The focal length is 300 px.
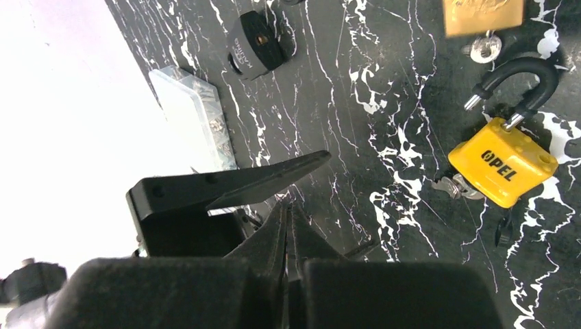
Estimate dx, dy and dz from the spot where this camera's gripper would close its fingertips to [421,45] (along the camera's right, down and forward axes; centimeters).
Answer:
(9.5, -9.9, 4.8)

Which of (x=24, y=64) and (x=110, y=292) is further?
(x=24, y=64)

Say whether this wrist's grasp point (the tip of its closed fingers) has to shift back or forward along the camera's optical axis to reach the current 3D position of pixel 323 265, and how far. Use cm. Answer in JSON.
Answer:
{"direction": "back", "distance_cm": 11.5}

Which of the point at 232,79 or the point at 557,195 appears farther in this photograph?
the point at 232,79

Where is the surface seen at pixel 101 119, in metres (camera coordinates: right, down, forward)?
(-0.418, -0.105, 0.647)

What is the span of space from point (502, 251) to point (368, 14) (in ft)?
0.712

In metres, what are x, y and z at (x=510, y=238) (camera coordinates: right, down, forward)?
(0.172, 0.055, 0.230)

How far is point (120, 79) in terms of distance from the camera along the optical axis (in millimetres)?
649

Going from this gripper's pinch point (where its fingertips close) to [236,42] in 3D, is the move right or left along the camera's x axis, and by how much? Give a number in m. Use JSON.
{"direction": "left", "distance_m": 0.047}

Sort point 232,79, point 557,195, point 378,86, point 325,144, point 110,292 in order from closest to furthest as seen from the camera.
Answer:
point 110,292, point 557,195, point 378,86, point 325,144, point 232,79

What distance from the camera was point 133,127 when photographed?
0.697 m

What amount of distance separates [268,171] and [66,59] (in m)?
0.612

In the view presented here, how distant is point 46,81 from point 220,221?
59.2cm

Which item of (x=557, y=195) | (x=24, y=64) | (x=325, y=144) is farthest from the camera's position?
(x=24, y=64)

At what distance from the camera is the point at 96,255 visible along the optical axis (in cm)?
72.8

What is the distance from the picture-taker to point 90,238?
706mm

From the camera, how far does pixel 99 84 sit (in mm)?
625

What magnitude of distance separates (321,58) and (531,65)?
0.513ft

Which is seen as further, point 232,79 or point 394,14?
point 232,79

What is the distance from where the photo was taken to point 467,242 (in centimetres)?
26.4

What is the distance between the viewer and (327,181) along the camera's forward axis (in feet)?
1.207

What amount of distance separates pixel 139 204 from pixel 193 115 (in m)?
0.328

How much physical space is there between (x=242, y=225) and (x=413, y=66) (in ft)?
0.553

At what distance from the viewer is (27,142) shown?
57.4 cm

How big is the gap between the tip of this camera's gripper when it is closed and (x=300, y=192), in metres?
0.287

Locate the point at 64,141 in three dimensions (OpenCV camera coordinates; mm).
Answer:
(-474, -54, 613)

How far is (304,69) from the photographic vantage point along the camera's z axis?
0.289 metres
